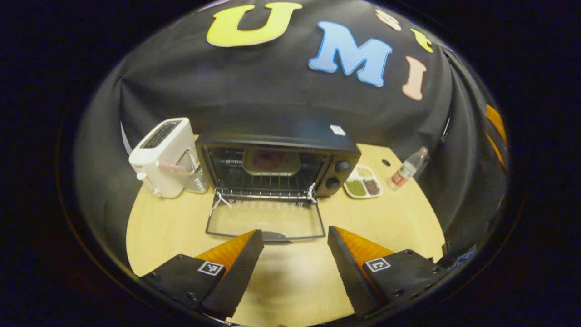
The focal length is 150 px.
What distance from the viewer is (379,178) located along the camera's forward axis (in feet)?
1.646

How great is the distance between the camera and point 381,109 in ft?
1.751

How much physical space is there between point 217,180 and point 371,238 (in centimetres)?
43.9

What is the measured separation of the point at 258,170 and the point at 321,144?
0.164 m

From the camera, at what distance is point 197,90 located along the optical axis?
0.382 m

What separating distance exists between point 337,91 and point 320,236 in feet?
1.803

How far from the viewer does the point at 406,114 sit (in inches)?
21.41

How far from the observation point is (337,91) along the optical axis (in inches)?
18.47

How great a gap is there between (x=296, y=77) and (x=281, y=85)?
0.201 ft

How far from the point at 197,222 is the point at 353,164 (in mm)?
414

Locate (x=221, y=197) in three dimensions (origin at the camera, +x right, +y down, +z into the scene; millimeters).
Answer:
(-176, 89, 325)

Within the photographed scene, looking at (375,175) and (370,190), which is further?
(375,175)

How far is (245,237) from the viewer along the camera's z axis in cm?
11.4

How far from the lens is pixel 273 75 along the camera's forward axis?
1.320 feet

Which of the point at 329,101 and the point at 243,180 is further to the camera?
the point at 329,101

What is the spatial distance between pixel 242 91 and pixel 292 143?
35.4 centimetres

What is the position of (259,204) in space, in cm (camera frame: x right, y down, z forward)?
(-8.4, 11.1, 35.7)

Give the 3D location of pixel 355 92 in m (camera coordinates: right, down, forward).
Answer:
(0.254, -0.337, 0.471)

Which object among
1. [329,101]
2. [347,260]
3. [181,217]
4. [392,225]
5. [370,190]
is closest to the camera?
[347,260]

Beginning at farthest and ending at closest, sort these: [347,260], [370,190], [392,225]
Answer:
1. [370,190]
2. [392,225]
3. [347,260]

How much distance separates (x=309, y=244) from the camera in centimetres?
28.9

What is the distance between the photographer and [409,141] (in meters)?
0.704

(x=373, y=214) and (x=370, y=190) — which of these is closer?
(x=373, y=214)
